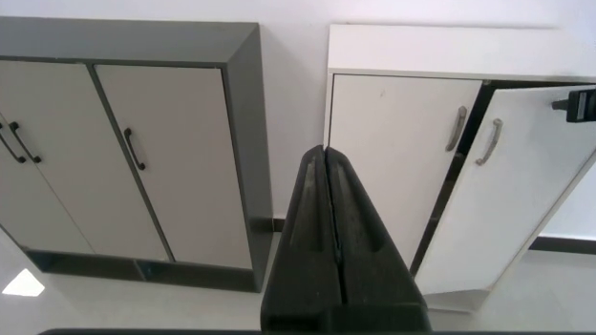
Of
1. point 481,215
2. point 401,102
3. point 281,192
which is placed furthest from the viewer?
point 281,192

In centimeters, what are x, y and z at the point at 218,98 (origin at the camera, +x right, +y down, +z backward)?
(-14.5, -12.4, -57.6)

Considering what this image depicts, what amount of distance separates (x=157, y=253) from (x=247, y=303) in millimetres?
313

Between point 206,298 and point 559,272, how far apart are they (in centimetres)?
117.1

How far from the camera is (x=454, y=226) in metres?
0.730

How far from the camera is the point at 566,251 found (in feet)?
3.706

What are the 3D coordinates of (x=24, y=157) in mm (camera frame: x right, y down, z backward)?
(-626, -22, -728)

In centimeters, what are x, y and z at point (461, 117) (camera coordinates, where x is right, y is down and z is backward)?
(28.2, -8.6, -55.3)

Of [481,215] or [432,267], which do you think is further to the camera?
[432,267]

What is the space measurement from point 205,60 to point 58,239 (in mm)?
774

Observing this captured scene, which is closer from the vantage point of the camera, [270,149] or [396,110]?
[396,110]

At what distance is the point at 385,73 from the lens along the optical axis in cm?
52.0

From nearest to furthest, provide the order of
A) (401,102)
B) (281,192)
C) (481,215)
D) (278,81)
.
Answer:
(401,102) → (481,215) → (278,81) → (281,192)

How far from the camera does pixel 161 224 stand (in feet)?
2.731

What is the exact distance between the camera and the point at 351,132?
1.957ft

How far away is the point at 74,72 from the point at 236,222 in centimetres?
45.3

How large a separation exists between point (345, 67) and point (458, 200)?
0.388 metres

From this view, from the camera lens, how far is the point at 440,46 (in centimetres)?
61.1

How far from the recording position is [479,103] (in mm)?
547

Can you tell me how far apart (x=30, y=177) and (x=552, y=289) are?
1.547m

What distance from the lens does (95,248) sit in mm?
943

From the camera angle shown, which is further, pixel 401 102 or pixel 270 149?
pixel 270 149

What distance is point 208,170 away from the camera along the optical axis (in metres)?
0.689
